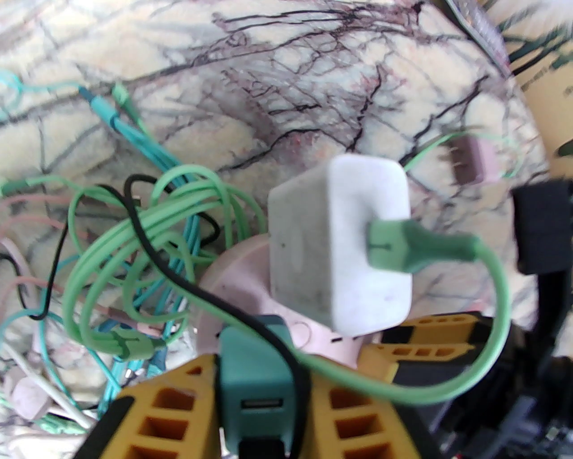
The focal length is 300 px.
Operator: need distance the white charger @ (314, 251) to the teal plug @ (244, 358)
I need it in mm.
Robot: 47 mm.
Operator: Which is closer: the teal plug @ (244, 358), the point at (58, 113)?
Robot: The teal plug @ (244, 358).
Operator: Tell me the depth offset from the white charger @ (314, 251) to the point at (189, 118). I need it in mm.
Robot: 68 mm.
